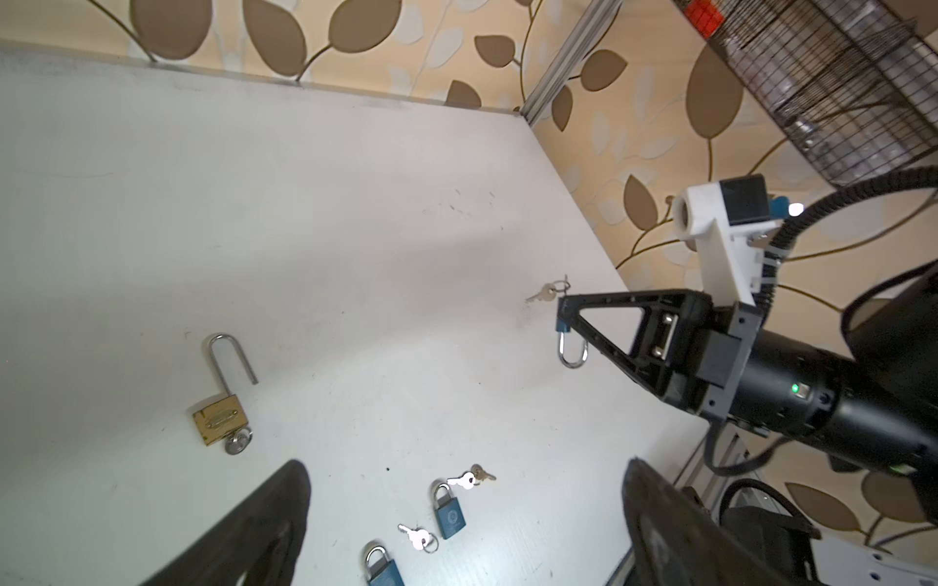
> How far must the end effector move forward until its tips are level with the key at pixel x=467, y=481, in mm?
About 161 mm.
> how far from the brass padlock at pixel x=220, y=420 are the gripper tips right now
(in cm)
About 26.2 cm.
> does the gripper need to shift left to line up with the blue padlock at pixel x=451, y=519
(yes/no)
Yes.
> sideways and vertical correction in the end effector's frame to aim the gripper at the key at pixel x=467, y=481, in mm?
Right 2 mm / down 230 mm.
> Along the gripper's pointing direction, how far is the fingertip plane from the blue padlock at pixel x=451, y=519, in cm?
About 12.6 cm.
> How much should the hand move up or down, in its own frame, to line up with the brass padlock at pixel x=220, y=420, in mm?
Down 114 mm.
